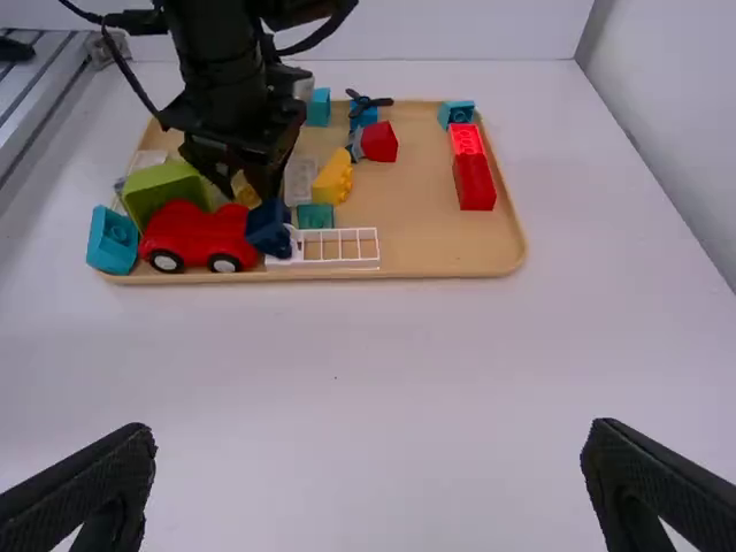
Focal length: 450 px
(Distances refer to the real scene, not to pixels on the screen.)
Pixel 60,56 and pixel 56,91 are 6.4 cm apart.
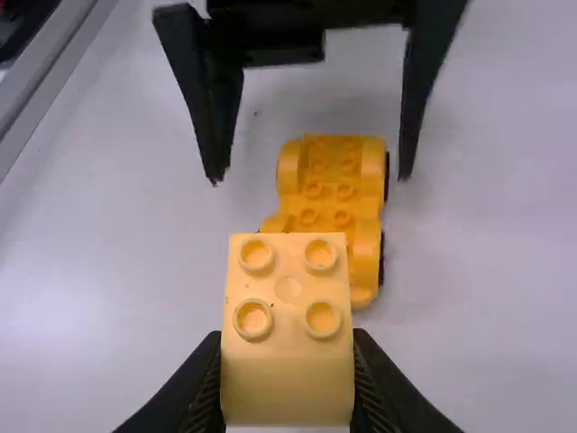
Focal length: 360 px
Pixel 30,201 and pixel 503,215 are 30.9 cm apart.
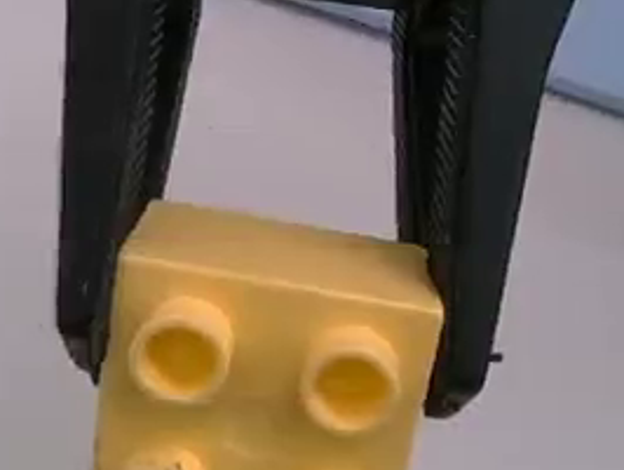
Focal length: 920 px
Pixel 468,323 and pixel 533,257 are 35.1 cm apart.
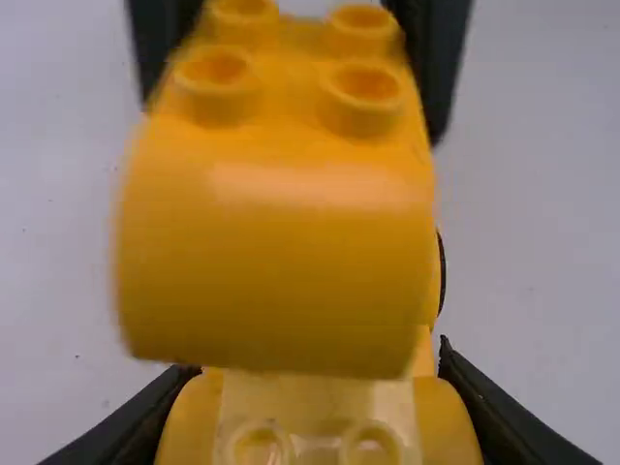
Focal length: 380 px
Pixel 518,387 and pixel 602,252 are 5.9 cm apart.
